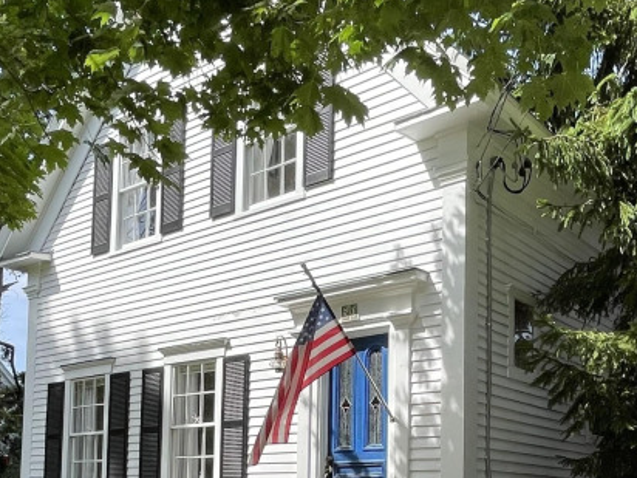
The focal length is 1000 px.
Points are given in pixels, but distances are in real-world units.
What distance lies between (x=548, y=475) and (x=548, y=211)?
266 cm

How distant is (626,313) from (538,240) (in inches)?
62.0

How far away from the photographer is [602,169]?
7238mm

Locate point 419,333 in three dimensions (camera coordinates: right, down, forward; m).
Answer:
(0.83, 0.78, 8.16)

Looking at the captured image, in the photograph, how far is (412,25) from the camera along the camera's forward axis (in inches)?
172

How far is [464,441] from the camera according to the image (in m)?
7.54

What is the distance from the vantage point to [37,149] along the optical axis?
19.9ft

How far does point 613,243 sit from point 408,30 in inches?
153

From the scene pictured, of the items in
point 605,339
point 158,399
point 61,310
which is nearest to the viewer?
point 605,339

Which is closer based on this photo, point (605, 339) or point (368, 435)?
point (605, 339)

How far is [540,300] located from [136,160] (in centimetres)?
384

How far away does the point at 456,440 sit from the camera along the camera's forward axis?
24.9 feet

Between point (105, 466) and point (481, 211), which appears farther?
point (105, 466)

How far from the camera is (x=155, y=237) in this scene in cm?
1127

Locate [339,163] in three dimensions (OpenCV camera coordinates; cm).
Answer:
(20, -70, 922)

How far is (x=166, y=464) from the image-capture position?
10335 mm

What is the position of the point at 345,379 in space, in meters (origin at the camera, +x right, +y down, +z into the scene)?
(0.24, 1.25, 8.83)

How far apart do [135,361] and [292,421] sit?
279cm

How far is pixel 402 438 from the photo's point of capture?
8051mm

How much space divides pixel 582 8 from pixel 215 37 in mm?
1968

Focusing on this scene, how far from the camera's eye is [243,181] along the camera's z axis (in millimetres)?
10240

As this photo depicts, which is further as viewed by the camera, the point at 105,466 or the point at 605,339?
the point at 105,466

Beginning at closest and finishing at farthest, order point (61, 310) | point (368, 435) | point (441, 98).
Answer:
point (441, 98) → point (368, 435) → point (61, 310)
